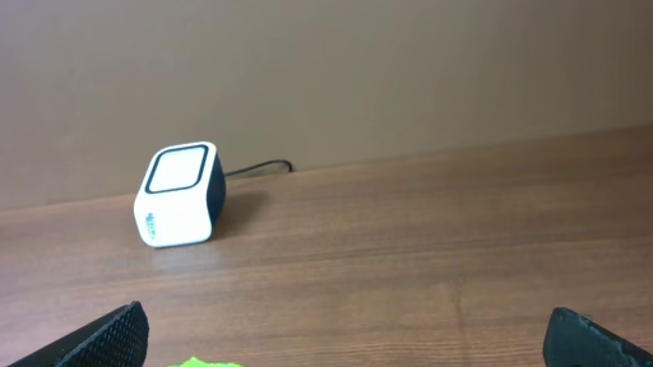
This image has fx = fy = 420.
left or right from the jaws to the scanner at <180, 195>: Left
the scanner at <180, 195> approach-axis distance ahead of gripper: 356 mm
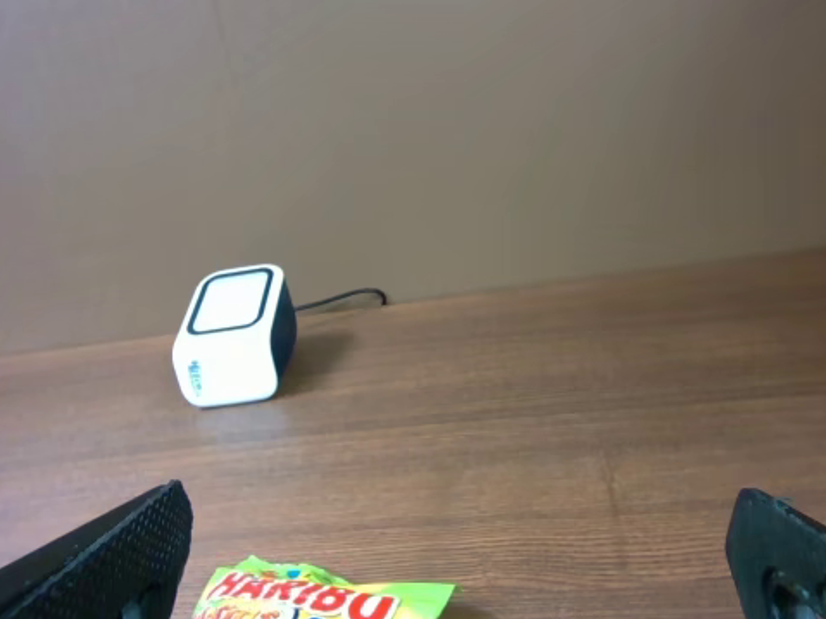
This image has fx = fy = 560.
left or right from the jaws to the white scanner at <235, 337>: Left
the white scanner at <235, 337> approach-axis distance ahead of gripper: 356 mm
